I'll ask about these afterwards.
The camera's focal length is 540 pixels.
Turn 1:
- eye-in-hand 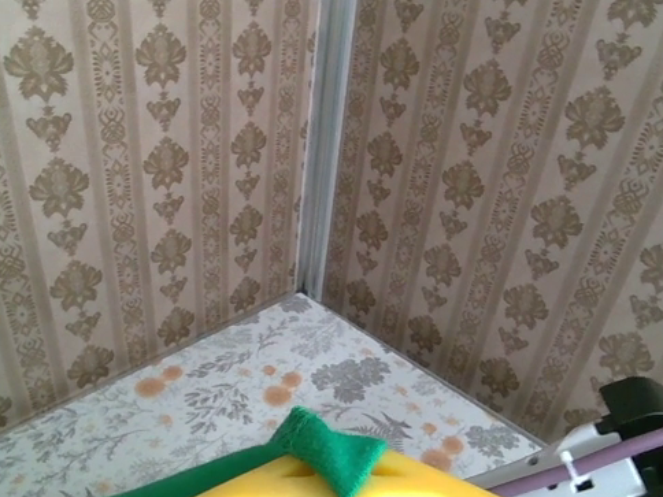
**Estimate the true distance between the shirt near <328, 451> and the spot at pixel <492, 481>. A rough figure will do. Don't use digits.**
twenty-three centimetres

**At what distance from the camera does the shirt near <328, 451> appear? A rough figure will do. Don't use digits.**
eight centimetres

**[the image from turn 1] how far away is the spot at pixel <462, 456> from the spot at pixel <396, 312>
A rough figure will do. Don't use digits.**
twenty-nine centimetres

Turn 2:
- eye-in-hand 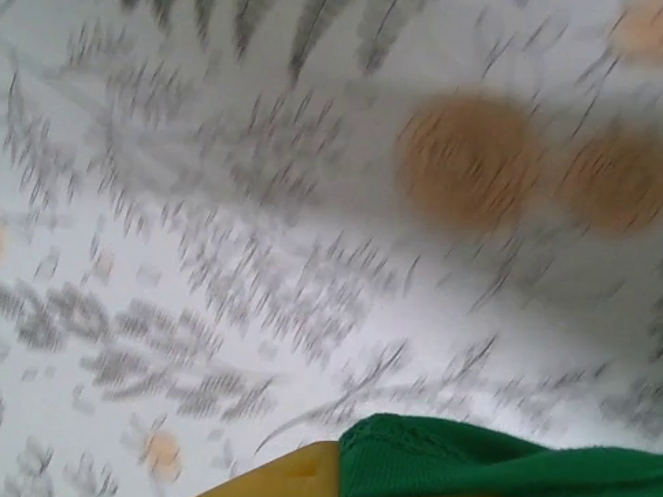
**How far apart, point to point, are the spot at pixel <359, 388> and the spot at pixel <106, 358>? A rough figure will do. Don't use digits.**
nine centimetres

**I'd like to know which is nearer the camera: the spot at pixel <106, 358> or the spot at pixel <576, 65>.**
the spot at pixel <576, 65>

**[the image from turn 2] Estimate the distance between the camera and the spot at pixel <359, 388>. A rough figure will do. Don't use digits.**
seventeen centimetres

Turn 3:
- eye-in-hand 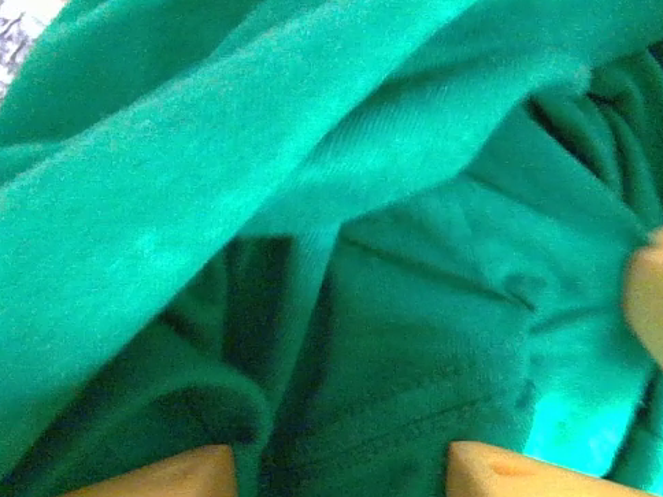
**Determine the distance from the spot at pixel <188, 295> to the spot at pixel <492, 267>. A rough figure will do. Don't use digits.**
five centimetres

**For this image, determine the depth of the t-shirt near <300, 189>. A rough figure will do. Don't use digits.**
eight centimetres

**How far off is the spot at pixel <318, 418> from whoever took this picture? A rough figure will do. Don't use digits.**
nine centimetres

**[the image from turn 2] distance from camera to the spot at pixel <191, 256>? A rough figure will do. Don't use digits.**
seventeen centimetres

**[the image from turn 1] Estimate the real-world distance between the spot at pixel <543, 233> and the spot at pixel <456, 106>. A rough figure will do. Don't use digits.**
twenty-one centimetres

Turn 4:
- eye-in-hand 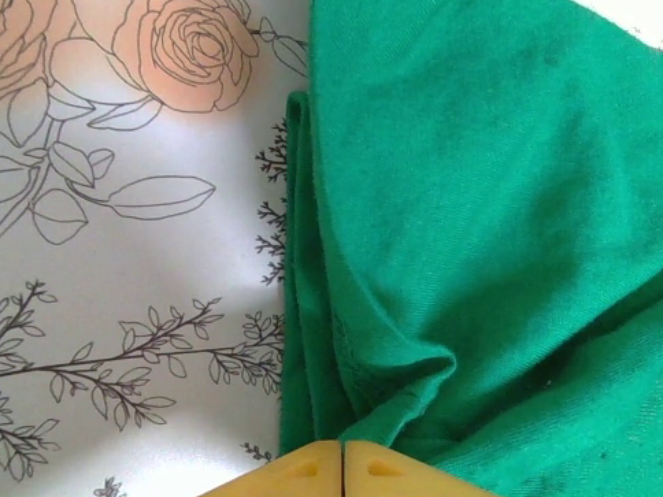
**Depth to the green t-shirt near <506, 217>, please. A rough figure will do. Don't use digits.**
fourteen centimetres

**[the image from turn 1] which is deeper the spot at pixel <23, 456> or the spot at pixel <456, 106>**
the spot at pixel <456, 106>

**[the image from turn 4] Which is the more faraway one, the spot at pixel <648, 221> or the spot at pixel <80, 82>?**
the spot at pixel <648, 221>

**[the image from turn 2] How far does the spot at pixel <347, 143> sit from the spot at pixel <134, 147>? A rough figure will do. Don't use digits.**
seven centimetres

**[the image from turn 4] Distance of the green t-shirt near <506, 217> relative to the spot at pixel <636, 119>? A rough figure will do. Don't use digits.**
six centimetres

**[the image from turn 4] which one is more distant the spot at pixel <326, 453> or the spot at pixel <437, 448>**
the spot at pixel <437, 448>

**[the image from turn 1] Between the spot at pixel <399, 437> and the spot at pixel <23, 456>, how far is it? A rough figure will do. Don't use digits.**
forty-seven centimetres

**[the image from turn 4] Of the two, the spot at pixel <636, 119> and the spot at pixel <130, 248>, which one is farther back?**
the spot at pixel <636, 119>

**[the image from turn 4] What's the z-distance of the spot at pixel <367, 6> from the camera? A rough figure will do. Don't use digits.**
twelve centimetres

